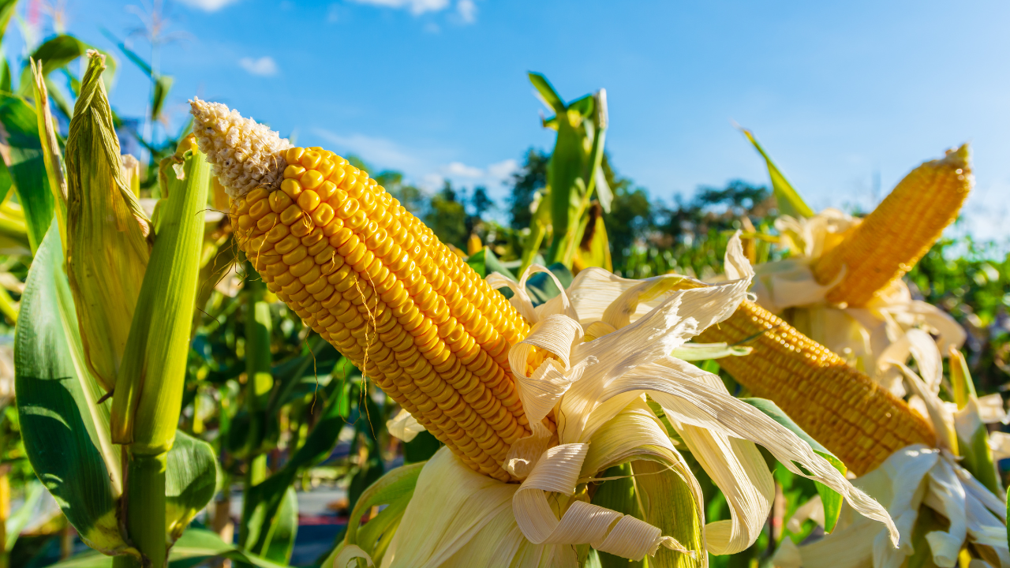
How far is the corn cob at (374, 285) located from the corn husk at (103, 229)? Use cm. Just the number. 12.8
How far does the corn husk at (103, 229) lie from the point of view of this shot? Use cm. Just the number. 26.5
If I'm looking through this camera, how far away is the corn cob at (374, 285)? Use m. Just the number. 0.235
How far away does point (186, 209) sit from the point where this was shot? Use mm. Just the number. 269
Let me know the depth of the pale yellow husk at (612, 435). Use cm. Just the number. 27.4
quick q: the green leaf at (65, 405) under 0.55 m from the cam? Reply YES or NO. YES
